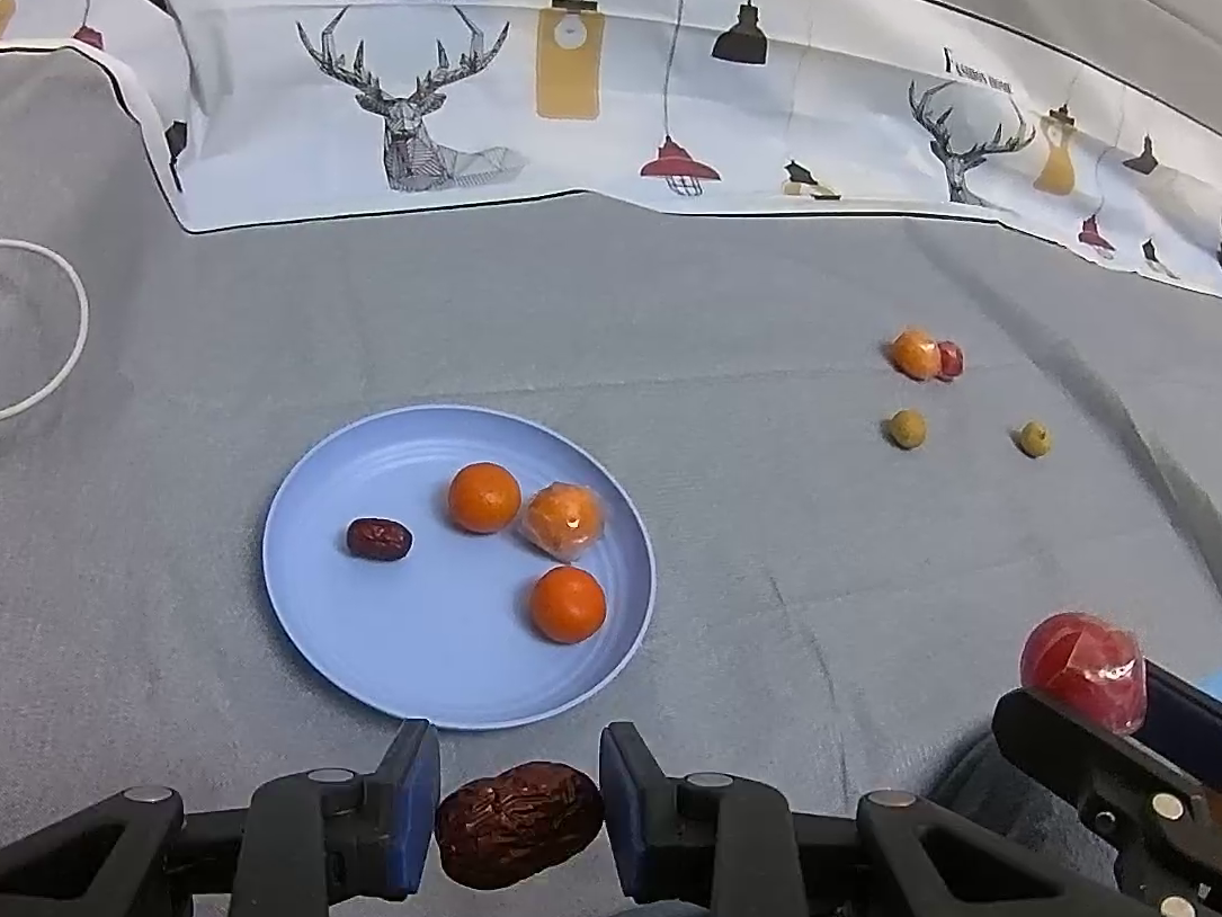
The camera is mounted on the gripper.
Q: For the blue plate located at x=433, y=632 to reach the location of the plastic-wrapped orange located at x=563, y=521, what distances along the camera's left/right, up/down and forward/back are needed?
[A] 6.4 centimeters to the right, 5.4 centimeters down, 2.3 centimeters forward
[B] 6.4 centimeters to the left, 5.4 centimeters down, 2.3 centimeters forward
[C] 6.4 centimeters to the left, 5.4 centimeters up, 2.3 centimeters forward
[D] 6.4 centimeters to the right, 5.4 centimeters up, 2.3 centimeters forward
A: D
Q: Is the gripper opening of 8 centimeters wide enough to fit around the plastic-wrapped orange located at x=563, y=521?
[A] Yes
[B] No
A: A
